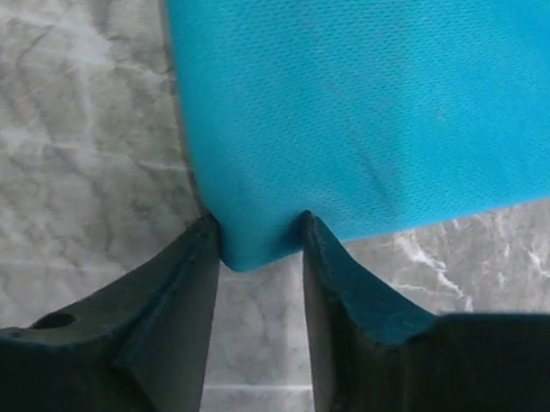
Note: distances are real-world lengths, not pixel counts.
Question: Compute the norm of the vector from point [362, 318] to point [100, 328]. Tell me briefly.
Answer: That's roughly 0.04 meters.

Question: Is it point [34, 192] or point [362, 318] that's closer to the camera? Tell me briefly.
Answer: Point [362, 318] is nearer the lens.

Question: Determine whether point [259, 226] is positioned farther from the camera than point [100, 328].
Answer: yep

